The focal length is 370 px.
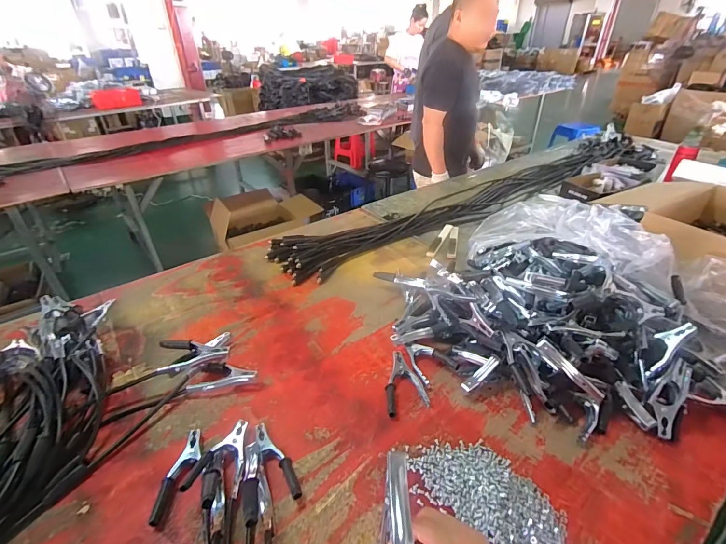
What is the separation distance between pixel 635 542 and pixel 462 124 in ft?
5.452

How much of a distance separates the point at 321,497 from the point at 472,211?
45.51 inches

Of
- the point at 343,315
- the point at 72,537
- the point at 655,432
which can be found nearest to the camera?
the point at 72,537

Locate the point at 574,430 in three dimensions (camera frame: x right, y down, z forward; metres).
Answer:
(0.376, 0.283, 0.656)

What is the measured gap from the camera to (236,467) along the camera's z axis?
1.974 feet

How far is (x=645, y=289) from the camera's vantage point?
766mm

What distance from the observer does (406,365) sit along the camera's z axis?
2.517 ft

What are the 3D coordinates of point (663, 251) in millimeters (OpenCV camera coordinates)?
(613, -42, 754)

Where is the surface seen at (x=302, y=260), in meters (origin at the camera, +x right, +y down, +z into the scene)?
(-0.179, -0.035, 1.094)

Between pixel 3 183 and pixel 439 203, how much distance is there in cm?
194.6

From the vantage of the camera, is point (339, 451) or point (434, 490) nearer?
point (434, 490)

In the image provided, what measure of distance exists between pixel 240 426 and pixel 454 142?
5.250 ft

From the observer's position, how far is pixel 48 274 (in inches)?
81.14

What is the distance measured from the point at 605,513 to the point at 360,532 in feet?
1.204

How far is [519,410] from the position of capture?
27.36 inches

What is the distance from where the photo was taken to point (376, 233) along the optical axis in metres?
1.269

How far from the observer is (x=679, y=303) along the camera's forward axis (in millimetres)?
746

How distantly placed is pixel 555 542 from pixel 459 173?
66.95 inches

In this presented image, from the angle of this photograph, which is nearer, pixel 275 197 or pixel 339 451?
pixel 339 451

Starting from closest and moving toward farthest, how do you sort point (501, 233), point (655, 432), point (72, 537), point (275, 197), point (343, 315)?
point (72, 537) → point (655, 432) → point (343, 315) → point (501, 233) → point (275, 197)

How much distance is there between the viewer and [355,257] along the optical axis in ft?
3.834

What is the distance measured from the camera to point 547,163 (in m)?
1.886

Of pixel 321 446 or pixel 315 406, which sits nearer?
pixel 321 446
